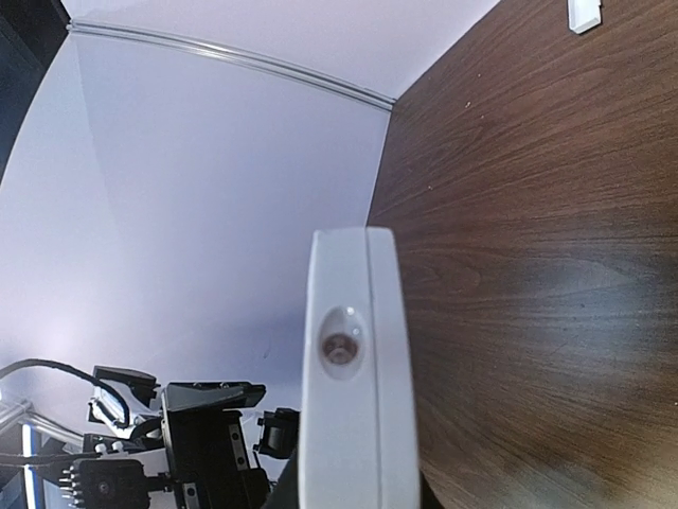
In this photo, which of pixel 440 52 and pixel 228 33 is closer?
pixel 440 52

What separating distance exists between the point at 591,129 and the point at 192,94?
0.820m

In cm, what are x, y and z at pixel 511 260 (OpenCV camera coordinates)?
(16.2, 0.8, 32.4)

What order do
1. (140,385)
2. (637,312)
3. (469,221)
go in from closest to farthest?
1. (637,312)
2. (469,221)
3. (140,385)

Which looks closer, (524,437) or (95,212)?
(524,437)

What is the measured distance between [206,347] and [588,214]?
752mm

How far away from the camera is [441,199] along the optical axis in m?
0.493

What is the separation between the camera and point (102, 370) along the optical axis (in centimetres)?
45.6

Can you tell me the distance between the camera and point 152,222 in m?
0.725

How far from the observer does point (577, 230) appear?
0.820 feet

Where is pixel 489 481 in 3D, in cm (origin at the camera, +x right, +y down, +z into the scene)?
(12.9, 20.2, 25.5)

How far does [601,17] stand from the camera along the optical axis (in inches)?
9.29

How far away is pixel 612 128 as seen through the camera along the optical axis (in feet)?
0.738

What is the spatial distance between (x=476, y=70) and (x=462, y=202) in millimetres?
217

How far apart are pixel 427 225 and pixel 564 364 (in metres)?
0.315

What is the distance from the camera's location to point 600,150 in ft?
0.779

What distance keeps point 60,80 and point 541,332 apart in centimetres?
111.2

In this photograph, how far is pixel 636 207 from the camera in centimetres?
19.7

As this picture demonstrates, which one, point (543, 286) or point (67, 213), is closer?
point (543, 286)

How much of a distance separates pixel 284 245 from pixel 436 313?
1.499 feet

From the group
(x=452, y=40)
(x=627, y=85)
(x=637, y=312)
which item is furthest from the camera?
(x=452, y=40)

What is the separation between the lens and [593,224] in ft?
0.771

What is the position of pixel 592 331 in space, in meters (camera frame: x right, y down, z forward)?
(0.180, 0.057, 0.213)
